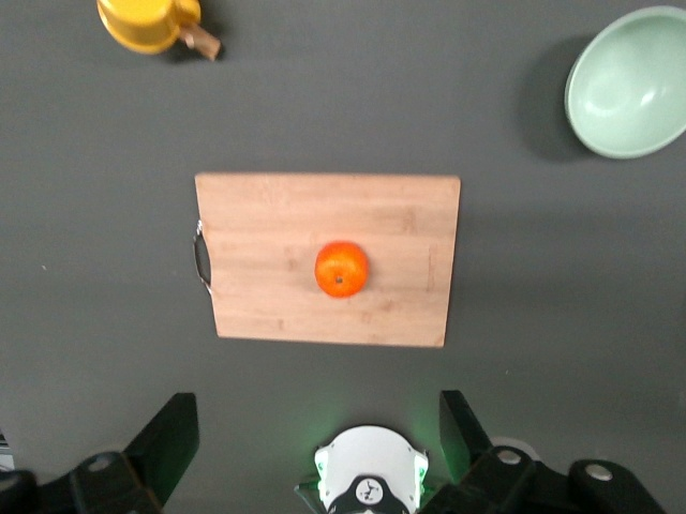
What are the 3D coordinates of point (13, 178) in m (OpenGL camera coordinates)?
(-0.449, 0.113, -0.556)

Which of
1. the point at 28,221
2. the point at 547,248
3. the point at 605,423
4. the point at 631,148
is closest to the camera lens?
the point at 631,148

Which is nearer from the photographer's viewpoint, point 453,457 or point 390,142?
point 453,457

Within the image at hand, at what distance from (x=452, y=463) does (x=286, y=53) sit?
18.39 inches

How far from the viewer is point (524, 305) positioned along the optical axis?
0.566m

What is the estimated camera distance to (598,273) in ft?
1.774

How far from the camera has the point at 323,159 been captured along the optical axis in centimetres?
51.4

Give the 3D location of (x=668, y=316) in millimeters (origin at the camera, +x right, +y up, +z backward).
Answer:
(434, -74, -555)

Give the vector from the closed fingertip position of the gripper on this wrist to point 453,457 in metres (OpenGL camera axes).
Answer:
(0.045, -0.001, 0.032)

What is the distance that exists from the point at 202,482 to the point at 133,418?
0.567 ft

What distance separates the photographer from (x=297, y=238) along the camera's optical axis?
54.6 cm

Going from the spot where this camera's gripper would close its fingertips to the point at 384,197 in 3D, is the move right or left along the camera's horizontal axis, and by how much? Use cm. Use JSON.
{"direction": "right", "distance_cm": 5.7}

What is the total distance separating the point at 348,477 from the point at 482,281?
345 millimetres

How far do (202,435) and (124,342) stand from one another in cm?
20.6

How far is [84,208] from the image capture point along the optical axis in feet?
1.850

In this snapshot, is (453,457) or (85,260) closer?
(453,457)

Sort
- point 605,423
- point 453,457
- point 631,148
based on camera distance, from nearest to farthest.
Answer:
1. point 453,457
2. point 631,148
3. point 605,423

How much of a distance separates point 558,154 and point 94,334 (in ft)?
2.313

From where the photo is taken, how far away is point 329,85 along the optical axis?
0.482 metres

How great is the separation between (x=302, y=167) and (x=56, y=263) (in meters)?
0.396

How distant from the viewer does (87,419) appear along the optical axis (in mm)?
710

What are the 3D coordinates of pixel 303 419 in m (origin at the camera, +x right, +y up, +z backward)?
(-0.068, -0.255, -0.670)

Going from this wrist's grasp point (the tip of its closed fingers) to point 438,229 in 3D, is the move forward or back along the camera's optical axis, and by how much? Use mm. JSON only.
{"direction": "forward", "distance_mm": 360}

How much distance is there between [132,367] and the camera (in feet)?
2.165

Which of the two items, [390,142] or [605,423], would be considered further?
[605,423]

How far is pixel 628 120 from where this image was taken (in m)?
0.457

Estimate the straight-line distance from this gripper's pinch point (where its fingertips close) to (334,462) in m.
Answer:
0.545
